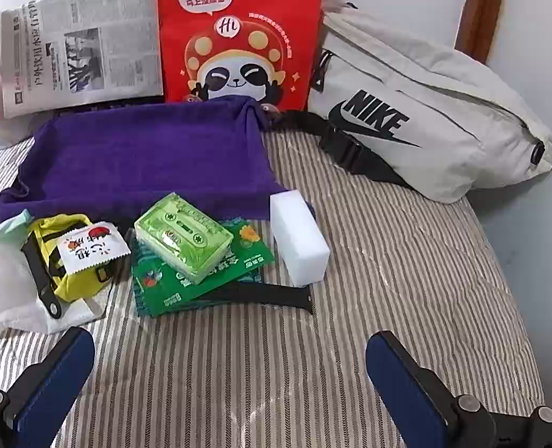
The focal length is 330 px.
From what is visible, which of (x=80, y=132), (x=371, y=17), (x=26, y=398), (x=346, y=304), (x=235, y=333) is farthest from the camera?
(x=80, y=132)

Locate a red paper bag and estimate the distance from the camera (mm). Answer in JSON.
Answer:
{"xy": [239, 32], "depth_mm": 406}

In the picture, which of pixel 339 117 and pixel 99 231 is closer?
pixel 99 231

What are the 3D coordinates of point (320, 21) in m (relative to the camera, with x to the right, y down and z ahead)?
(0.072, -0.289, 0.402)

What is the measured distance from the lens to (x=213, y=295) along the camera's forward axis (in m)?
0.273

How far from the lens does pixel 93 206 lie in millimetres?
316

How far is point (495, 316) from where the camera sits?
1.034ft

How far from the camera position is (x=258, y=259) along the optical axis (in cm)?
30.4

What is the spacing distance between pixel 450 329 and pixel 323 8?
44.8cm

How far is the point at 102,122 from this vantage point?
0.437 m

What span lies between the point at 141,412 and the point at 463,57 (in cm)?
54.2

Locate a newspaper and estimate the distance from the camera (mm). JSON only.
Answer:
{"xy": [80, 48], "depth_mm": 379}

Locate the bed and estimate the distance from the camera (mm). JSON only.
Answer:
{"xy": [250, 382], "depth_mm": 244}

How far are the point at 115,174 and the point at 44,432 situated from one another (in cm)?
38.3

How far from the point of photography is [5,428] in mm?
44

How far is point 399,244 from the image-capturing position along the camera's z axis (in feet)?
1.210

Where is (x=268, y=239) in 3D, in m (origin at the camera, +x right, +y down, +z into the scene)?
(-0.008, 0.017, 0.347)

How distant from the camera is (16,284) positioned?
0.235 metres

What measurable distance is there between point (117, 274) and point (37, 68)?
0.376 meters

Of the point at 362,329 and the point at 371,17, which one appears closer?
the point at 362,329
